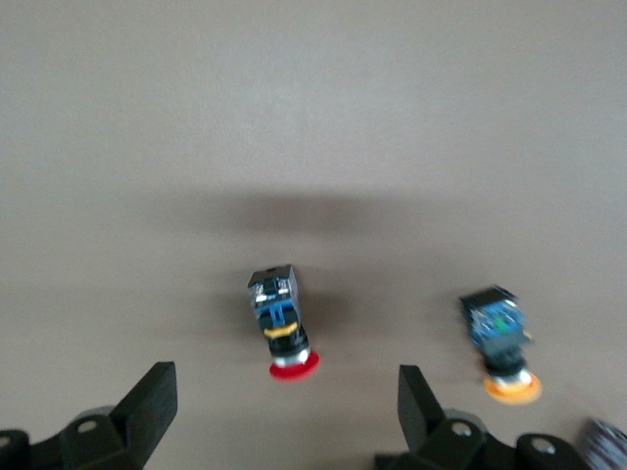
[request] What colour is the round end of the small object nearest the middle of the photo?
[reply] The round end is red.
[request] How far back from the lens is the point at (96, 295) in cm?
[reply] 29.1 cm.
[request] Camera-to-yellow-orange cap @ (513, 391) range in cm?
[reply] 28.0 cm.
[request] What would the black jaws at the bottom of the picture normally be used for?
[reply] They are normally used for grasping and holding objects.
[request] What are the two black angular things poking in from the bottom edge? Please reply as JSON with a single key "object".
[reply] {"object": "gripper fingers"}
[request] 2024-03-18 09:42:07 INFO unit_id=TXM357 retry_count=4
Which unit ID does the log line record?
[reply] TXM357
